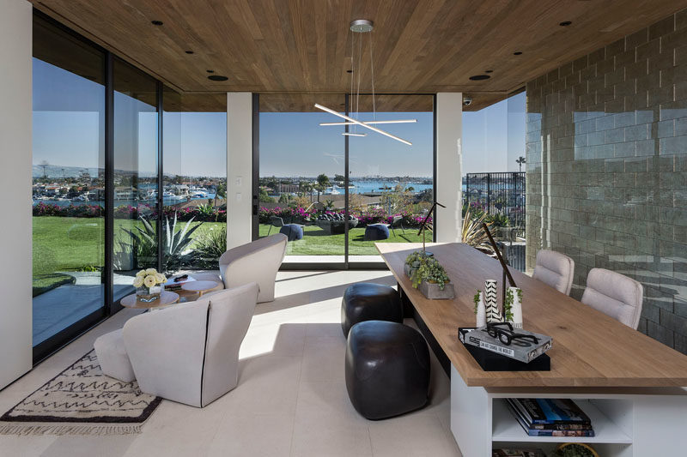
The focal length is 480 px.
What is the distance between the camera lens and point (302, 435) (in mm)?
2641

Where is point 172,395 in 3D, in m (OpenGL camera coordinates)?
(-1.08, -1.05, -3.02)

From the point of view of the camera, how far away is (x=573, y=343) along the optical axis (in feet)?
6.86

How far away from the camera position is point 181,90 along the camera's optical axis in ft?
23.4

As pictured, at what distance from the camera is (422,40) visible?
4.60 metres

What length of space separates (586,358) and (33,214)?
3.87 meters

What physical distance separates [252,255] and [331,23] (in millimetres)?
2542

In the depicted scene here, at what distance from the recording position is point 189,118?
7.76m

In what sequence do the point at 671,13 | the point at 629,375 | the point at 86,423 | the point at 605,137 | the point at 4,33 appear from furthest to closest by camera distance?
1. the point at 605,137
2. the point at 671,13
3. the point at 4,33
4. the point at 86,423
5. the point at 629,375

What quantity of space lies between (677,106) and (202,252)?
255 inches

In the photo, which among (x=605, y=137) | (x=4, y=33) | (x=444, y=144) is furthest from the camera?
(x=444, y=144)

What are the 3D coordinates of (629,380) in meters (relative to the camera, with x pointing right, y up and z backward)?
(1.03, -0.54, -1.72)

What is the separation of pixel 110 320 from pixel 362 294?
2.65 m

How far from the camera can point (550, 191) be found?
6.04m

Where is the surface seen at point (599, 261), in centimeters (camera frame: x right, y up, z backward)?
(264, -35, -495)

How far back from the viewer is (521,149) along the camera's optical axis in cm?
684

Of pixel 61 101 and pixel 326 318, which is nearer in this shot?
pixel 61 101

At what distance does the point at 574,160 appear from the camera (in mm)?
5426

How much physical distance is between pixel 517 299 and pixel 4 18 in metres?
3.73

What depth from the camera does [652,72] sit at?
414 centimetres

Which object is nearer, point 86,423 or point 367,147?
point 86,423

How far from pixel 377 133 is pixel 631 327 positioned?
5.68 m

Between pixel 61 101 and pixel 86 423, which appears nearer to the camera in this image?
pixel 86 423
